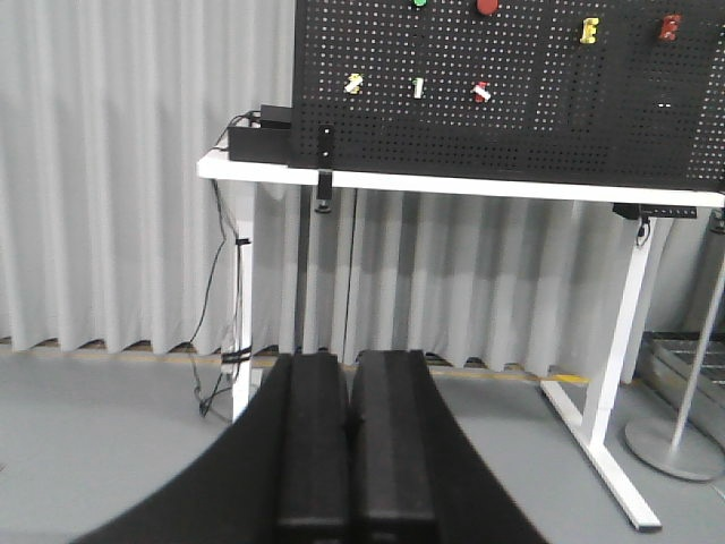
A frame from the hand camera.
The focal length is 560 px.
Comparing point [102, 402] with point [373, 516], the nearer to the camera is point [373, 516].
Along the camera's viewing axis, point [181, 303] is 2.01 m out.
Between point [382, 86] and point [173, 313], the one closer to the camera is point [382, 86].
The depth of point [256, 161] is 1.17 m.
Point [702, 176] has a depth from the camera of 1.20 m.
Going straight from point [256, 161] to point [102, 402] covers 1.02 m.
